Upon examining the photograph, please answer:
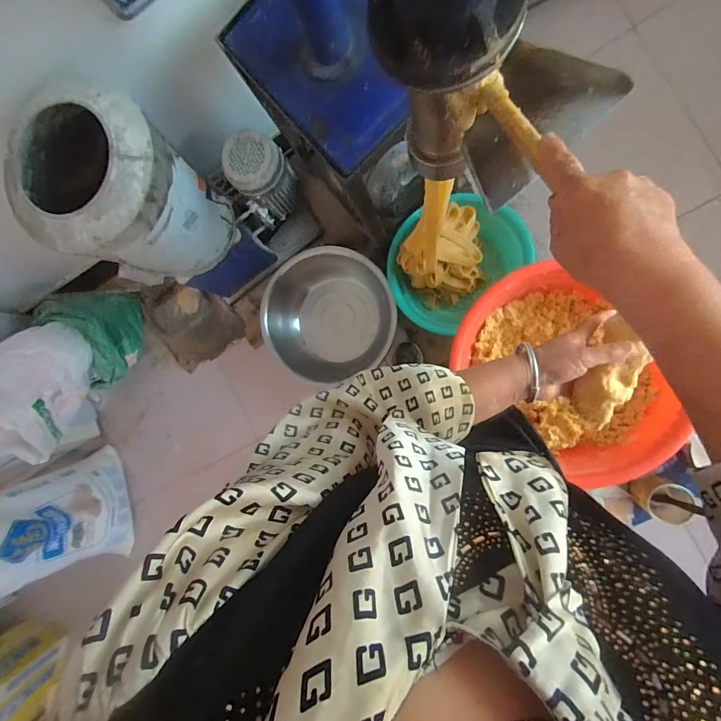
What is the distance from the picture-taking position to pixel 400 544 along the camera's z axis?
0.193m

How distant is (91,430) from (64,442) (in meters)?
0.130

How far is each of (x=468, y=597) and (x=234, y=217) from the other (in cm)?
126.5

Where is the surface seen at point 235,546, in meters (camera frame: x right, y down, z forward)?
(-0.069, 0.103, 0.209)

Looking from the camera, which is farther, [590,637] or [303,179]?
[303,179]

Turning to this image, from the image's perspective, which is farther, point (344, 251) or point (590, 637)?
point (344, 251)

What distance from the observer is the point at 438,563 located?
0.624 ft

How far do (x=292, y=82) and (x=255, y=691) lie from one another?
36.94 inches

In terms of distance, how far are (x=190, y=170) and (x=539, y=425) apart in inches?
40.54

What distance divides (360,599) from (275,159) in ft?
3.997

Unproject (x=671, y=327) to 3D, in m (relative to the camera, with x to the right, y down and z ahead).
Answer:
(0.211, -0.022, 0.257)

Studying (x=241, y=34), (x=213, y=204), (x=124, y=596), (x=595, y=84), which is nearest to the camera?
(x=124, y=596)

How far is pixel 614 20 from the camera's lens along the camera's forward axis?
1328 millimetres

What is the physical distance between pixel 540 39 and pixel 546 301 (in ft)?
3.974

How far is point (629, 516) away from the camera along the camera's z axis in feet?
2.767

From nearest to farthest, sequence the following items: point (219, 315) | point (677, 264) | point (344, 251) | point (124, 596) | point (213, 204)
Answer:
point (124, 596), point (677, 264), point (213, 204), point (344, 251), point (219, 315)

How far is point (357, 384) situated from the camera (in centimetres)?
38.5

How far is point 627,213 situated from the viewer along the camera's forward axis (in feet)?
0.868

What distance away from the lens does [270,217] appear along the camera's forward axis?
1316 millimetres

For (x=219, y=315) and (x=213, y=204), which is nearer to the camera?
(x=213, y=204)

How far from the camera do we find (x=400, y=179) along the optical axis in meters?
1.128

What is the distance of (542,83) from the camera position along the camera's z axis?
385mm

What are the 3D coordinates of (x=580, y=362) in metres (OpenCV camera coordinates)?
(0.242, 0.002, 0.416)
